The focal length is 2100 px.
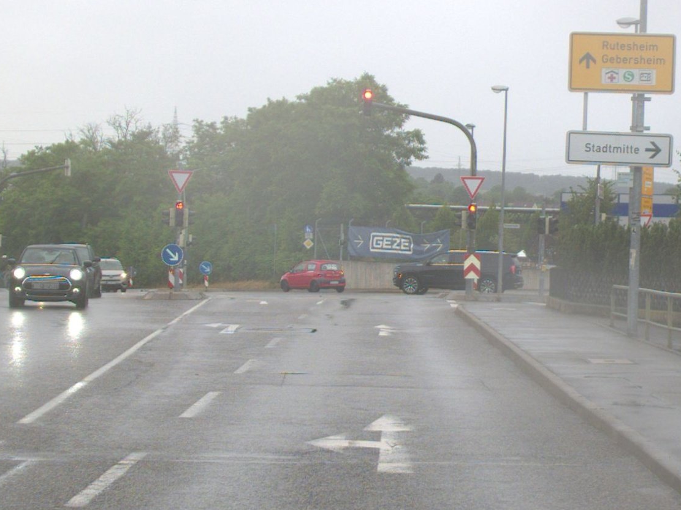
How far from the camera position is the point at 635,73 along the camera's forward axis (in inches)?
1241

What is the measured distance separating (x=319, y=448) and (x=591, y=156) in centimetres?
1739

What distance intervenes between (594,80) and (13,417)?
16.2m

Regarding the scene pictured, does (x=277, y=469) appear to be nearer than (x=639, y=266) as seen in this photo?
Yes

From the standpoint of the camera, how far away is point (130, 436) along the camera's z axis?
15.6m

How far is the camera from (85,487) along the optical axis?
1244cm

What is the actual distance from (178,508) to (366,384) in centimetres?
1003

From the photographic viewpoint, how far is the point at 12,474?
13.1 metres

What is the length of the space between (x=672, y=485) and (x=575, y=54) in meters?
19.3

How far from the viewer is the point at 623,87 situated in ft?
103

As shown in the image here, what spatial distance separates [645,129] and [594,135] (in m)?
0.78

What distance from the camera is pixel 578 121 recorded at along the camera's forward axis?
31.6 metres

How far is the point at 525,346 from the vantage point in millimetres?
28191

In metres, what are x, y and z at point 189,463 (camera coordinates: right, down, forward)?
(-0.98, 1.35, 13.67)

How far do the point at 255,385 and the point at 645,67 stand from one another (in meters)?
12.6

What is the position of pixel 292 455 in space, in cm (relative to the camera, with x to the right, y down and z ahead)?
(-33, 134, 1412)

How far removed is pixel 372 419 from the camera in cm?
1716

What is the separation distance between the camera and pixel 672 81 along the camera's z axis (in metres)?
31.5

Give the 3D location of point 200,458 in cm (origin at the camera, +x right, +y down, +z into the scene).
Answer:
(-94, 136, 1414)
